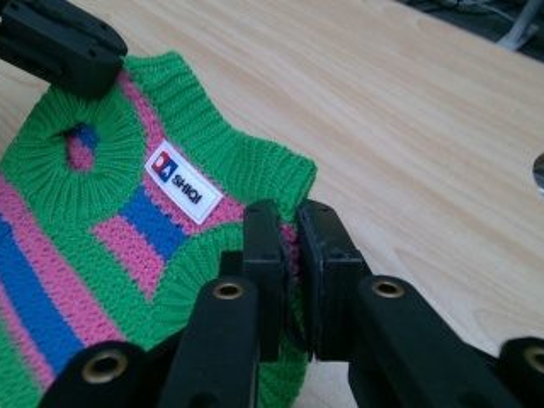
Question: which one closer to camera, the spot at pixel (471, 135) or the spot at pixel (67, 36)?
Answer: spot at pixel (67, 36)

Question: Would the spot at pixel (487, 233) be more than 0.1 m from the camera in this shot?
Answer: Yes

Question: Not the pixel distance, the real one: how far is the spot at pixel (471, 135) from the spot at pixel (505, 286), in m? Round it. Leave out the unit.
Answer: 0.09

Question: I'd like to know the distance between the spot at pixel (9, 334) and the spot at pixel (487, 233). Give it in m. Round it. Leave out the unit.
Answer: 0.20

